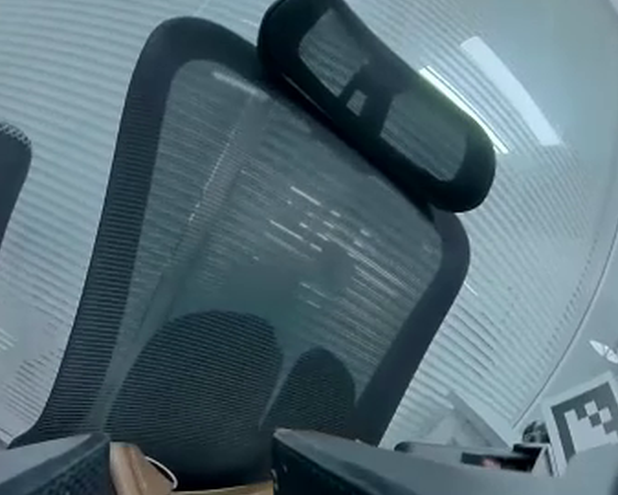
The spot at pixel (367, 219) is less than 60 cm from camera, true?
Yep.
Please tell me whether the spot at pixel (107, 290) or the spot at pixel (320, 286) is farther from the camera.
The spot at pixel (320, 286).
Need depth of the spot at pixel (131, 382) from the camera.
About 19.2 cm.
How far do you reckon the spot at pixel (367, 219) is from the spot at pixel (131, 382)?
About 33.3 cm.
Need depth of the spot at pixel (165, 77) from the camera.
About 22.9 cm.
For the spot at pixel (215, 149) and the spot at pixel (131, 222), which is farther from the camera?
The spot at pixel (215, 149).
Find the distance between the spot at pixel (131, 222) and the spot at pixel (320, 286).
About 21.5 cm.
